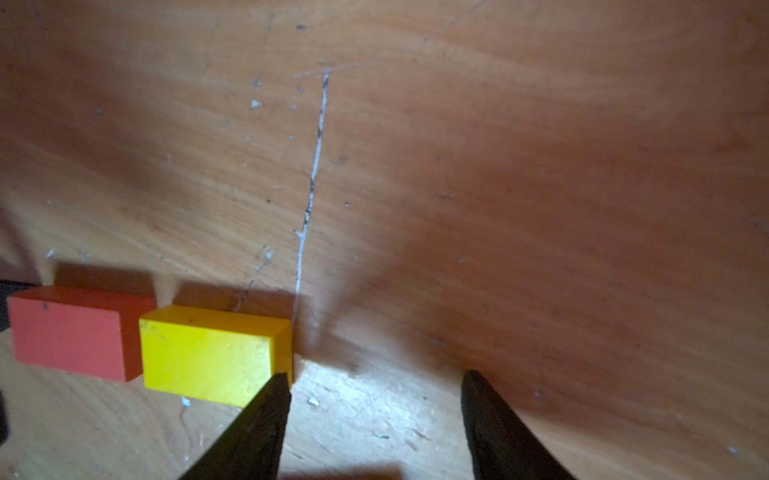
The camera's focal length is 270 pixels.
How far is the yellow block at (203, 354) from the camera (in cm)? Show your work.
Real span ≈ 5.9 cm
Edge pixels: (142, 347), (292, 366)
Span in the image = sqrt((292 - 142)^2 + (366 - 347)^2) = 151 px
Depth = focal length * real span / span in the image = 270 * 5.9 / 151 = 10.5 cm
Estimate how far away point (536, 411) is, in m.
0.10
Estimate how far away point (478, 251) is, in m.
0.09
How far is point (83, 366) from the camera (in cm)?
11.8
